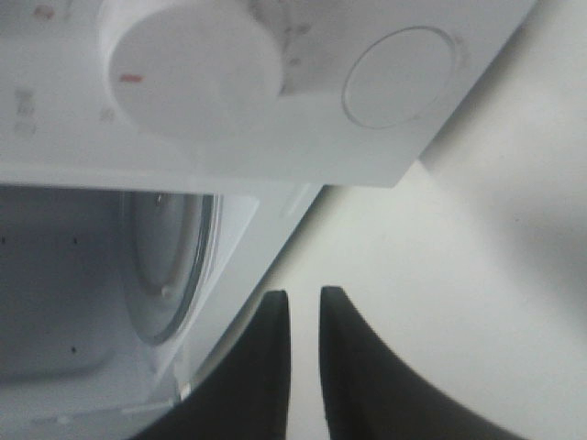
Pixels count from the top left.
Prompt: Would the surface at (492, 378) be farther from the viewpoint than the surface at (373, 276)?
Response: no

Prompt: Not the pixel distance, the real one: how far is the round flat button seen at (398, 76) from the surface at (446, 223)?
Response: 6.7 cm

Prompt: At what distance from the camera does the round flat button seen at (398, 76) appear?
Response: 13.1 cm

Prompt: which is nearer, the surface at (99, 332) or the white knob seen at (192, 60)
Response: the white knob seen at (192, 60)

